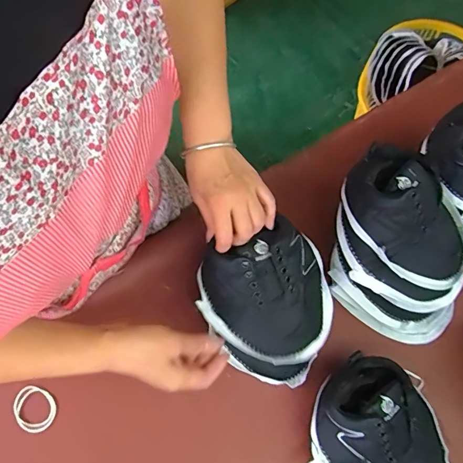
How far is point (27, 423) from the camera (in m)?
0.538
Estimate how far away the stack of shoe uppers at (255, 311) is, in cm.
53.3
